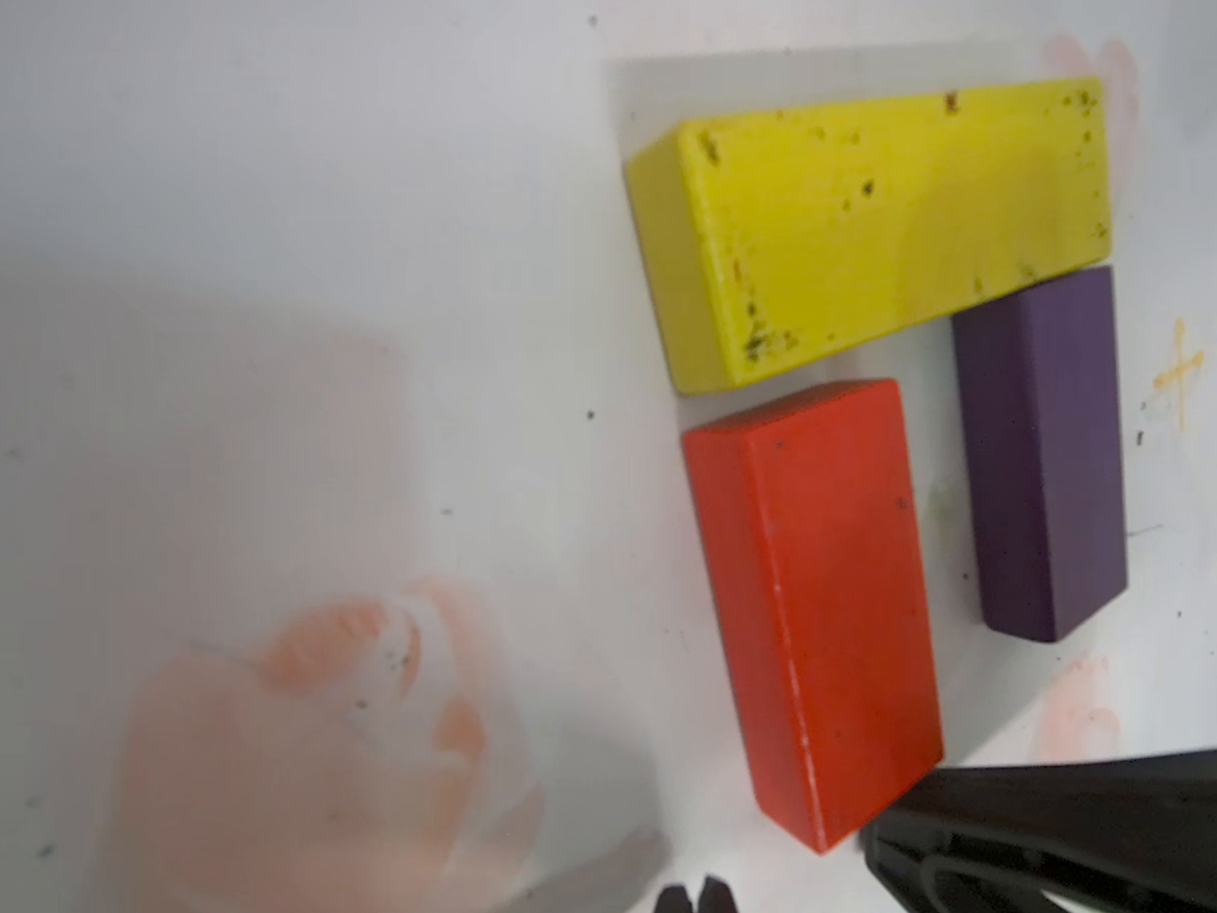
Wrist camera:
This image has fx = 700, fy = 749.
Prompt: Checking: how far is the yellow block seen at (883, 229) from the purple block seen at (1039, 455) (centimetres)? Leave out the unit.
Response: 5.0

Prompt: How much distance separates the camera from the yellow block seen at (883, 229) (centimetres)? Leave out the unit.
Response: 9.6

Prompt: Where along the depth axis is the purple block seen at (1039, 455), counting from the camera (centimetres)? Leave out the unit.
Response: 12.2

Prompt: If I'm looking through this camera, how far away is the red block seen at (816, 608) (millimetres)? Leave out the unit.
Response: 96

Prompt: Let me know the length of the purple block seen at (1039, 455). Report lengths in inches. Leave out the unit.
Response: 2.4

